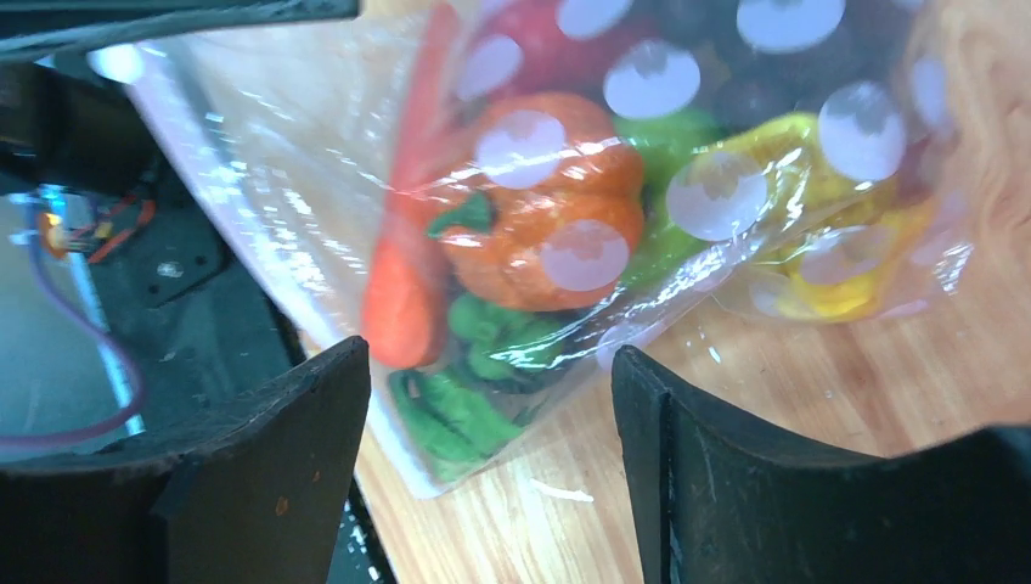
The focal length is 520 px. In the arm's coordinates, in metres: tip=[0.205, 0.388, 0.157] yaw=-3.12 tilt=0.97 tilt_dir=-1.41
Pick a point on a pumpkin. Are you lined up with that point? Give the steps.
Pumpkin: at (539, 225)
Spot straight below the gripper: (553, 342)
Offset right in the picture ≈ 0.013 m (measured in the arm's xy plane; from this camera angle, the point appears left of the landing spot)
Offset up in the picture ≈ 0.038 m
Picture right, in the arm's axes = (cos(yaw), sin(yaw)) = (cos(-3.12), sin(-3.12)) = (-1.000, -0.022)
Picture up, in the arm's axes = (-sin(yaw), cos(yaw)) = (0.022, -1.000)
Move = offset right * picture right + offset up * picture up = 0.013 * (-1.000, -0.022) + 0.038 * (0.022, -1.000) = (-0.012, -0.038) m
Goal = tip + move = (0.205, 0.388) + (-0.012, -0.038) = (0.193, 0.350) m
Distance to move = sqrt((-0.012)^2 + (-0.038)^2) = 0.040 m
Lined up (within 0.02 m)? 0.040 >= 0.02, so no
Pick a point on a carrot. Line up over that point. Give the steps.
Carrot: at (403, 303)
Spot straight below the gripper: (553, 342)
Offset right in the picture ≈ -0.064 m
Offset up in the picture ≈ 0.019 m
Picture right, in the arm's axes = (cos(yaw), sin(yaw)) = (cos(-3.12), sin(-3.12)) = (-1.000, -0.022)
Picture up, in the arm's axes = (-sin(yaw), cos(yaw)) = (0.022, -1.000)
Move = offset right * picture right + offset up * picture up = -0.064 * (-1.000, -0.022) + 0.019 * (0.022, -1.000) = (0.064, -0.018) m
Goal = tip + move = (0.205, 0.388) + (0.064, -0.018) = (0.269, 0.370) m
Distance to move = sqrt(0.064^2 + (-0.018)^2) = 0.066 m
Already lined up (within 0.02 m)? 0.066 >= 0.02, so no
